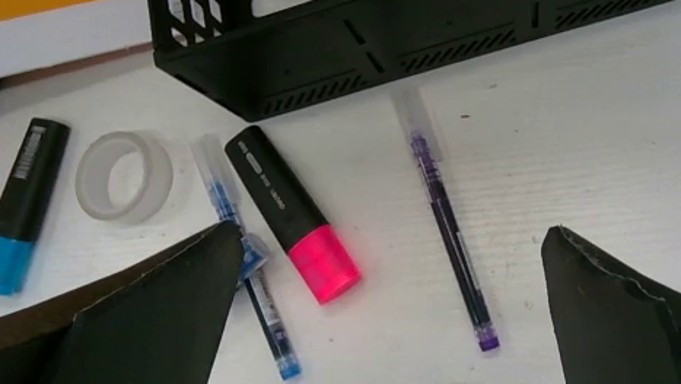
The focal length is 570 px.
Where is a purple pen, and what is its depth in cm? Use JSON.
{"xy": [448, 234], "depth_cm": 28.4}
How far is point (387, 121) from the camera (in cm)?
31.0
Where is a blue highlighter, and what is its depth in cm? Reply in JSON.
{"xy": [18, 206], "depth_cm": 32.9}
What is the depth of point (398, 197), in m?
0.30
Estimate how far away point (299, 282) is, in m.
0.30
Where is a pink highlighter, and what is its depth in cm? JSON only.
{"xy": [293, 213], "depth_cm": 29.4}
